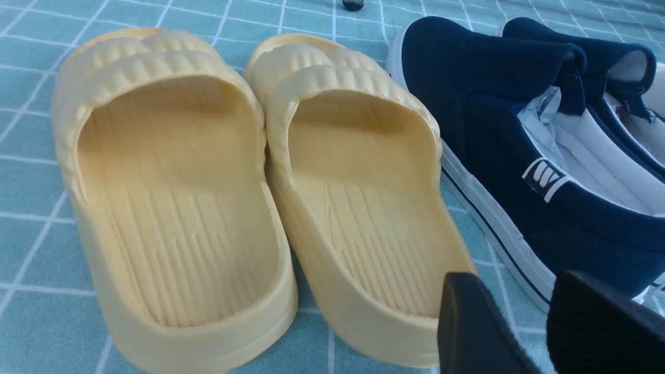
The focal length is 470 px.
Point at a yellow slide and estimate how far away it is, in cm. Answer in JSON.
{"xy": [158, 115], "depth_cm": 27.5}
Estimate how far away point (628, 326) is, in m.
0.09
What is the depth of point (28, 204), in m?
0.24
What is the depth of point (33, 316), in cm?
20.3
